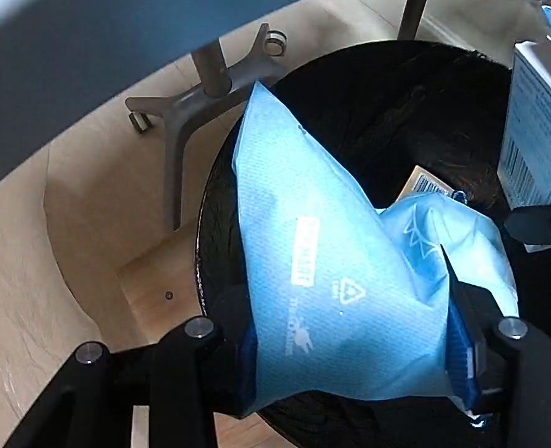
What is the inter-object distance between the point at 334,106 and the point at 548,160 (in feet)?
0.41

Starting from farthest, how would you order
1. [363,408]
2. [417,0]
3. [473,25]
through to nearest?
[473,25], [417,0], [363,408]

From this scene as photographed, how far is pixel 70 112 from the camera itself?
71 mm

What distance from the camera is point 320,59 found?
19.3 cm

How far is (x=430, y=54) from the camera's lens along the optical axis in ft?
0.63

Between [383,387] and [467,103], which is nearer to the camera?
[383,387]

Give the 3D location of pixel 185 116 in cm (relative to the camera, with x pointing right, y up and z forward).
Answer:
(-19.6, 21.8, 76.9)

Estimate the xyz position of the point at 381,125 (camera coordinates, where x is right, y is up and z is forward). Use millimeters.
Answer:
(60, 56, 205)

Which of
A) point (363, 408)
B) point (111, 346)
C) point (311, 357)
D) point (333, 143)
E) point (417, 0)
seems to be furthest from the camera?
point (111, 346)

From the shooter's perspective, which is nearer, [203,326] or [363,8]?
[203,326]

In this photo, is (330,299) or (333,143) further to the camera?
(333,143)

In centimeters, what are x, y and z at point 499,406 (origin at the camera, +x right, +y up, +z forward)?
(4.1, -3.8, 6.0)

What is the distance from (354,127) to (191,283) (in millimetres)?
283

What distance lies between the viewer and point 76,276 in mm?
907

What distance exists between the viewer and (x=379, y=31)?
3.304 feet

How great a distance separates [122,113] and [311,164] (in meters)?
1.06

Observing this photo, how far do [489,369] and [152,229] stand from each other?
0.92 meters

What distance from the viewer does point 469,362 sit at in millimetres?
68

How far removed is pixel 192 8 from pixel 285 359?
0.07m

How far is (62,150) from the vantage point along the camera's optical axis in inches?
39.50

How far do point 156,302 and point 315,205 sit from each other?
14.66 inches

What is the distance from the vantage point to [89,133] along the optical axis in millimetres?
1005

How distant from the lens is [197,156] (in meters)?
0.93
